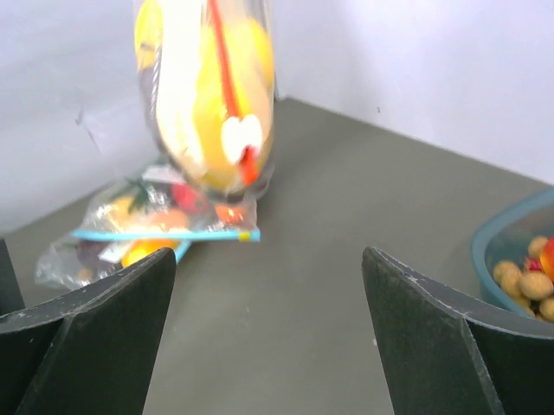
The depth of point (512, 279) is 353 millimeters.
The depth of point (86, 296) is 90 millimeters.
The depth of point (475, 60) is 524 millimeters.
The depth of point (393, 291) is 113 millimeters.
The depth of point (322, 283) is 443 millimeters.
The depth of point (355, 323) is 393 millimeters.
